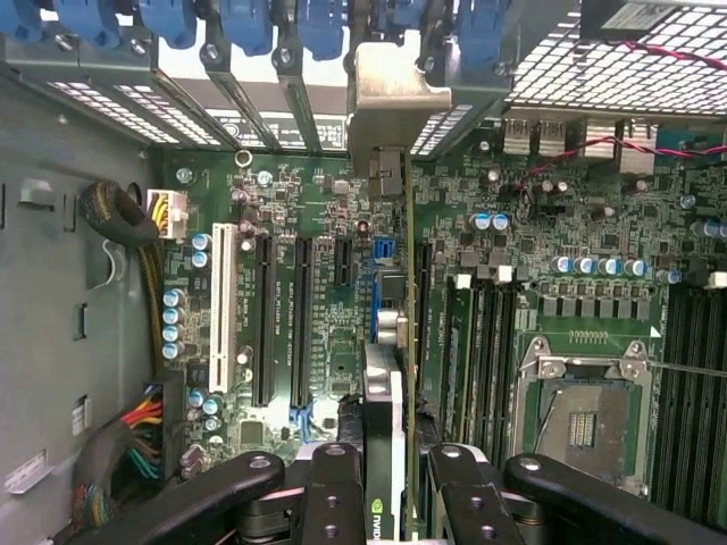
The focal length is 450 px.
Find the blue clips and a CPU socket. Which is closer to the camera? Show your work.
Blue clips: pixel (251, 23), depth ≈ 11.2 cm
CPU socket: pixel (582, 426), depth ≈ 24.8 cm
Comparison: 11.2 < 24.8
Closer: blue clips
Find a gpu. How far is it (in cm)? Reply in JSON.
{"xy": [386, 380], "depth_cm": 13.6}
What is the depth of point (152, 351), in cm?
23.9
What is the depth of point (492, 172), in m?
0.23
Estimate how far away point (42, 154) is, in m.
0.15
